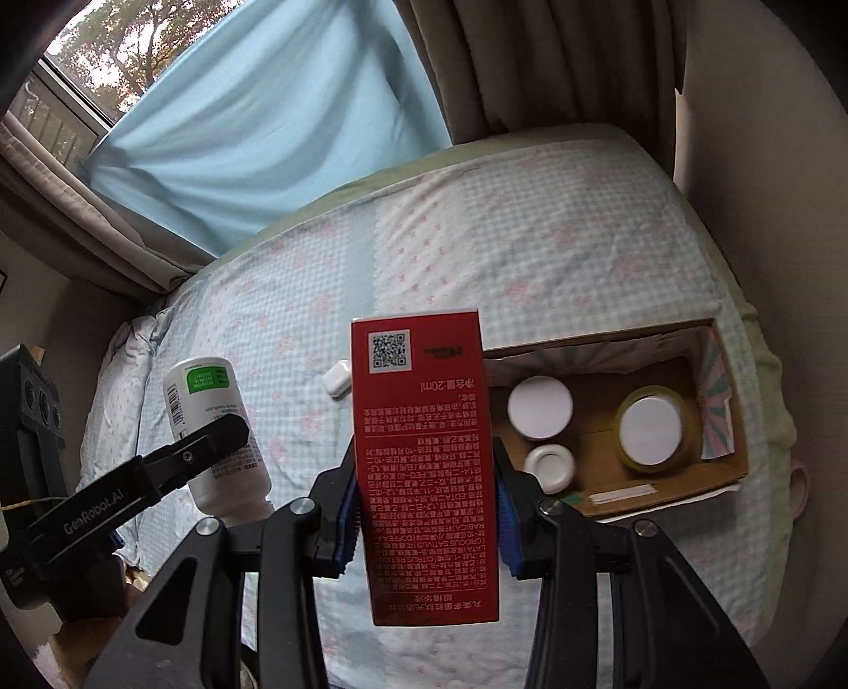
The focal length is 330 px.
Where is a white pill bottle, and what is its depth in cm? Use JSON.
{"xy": [201, 391], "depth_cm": 14.2}
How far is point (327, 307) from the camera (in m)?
0.579
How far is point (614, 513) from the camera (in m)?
0.228
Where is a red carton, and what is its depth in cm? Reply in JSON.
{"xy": [425, 469], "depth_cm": 8.9}
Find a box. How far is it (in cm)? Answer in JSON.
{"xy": [684, 357], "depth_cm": 31.2}
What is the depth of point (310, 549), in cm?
6.6
